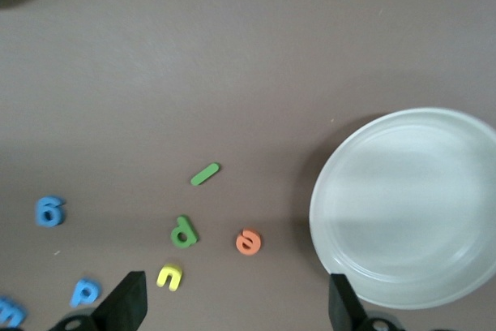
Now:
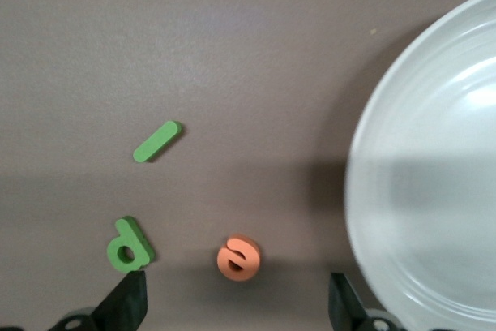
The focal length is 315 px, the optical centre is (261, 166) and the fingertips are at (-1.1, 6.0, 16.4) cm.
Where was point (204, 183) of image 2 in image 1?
[231, 198]
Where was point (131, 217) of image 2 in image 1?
[186, 215]
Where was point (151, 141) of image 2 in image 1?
[201, 174]
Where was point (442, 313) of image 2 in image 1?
[359, 276]
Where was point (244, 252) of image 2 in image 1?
[252, 238]
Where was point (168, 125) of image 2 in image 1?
[213, 165]
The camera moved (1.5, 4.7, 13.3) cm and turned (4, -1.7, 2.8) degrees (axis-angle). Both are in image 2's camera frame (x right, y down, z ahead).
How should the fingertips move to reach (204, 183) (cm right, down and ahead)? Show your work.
In image 1: (231, 198)
Lens distortion: small
With the camera's turn undone = (231, 198) rotated by (-4, 1.7, -2.8) degrees = (242, 222)
Parallax in y = 222 - 183 = 39 px
Pixels from centre = 222 - 166 = 56 px
Depth = (focal length * move down - pixels from centre * move ahead) / parallax = (315 * 4.7 - 56 * 13.3) / 39 = (1480.5 - 744.8) / 39 = 735.7 / 39 = 18.9 cm
Right of the camera = (x - centre x) * depth / focal length = (204 - 261) * 18.9 / 315 = -3.4 cm
Down from the camera = (y - centre y) * depth / focal length = (183 - 166) * 18.9 / 315 = 1.0 cm
Offset = (right, down, depth) - fingertips = (-3.4, 1.0, 18.9) - (-1.1, 6.0, 16.4) = (-2.3, -5.0, 2.5) cm
Is that point where the fingertips would close? no
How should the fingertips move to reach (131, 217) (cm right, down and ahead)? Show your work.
In image 1: (186, 215)
Lens distortion: small
With the camera's turn undone = (186, 215) rotated by (-4, 1.7, -2.8) degrees = (198, 241)
Parallax in x = 198 - 131 = 67 px
Pixels from centre = 198 - 261 = -63 px
Depth = (focal length * move right - pixels from centre * move ahead) / parallax = (315 * 1.5 - (-63) * 13.3) / 67 = (472.5 - (-837.9)) / 67 = 1310.4 / 67 = 19.6 cm
Right of the camera = (x - centre x) * depth / focal length = (131 - 261) * 19.6 / 315 = -8.1 cm
Down from the camera = (y - centre y) * depth / focal length = (217 - 166) * 19.6 / 315 = 3.2 cm
Offset = (right, down, depth) - fingertips = (-8.1, 3.2, 19.6) - (-1.1, 6.0, 16.4) = (-7.0, -2.8, 3.2) cm
Is that point where the fingertips would close? no
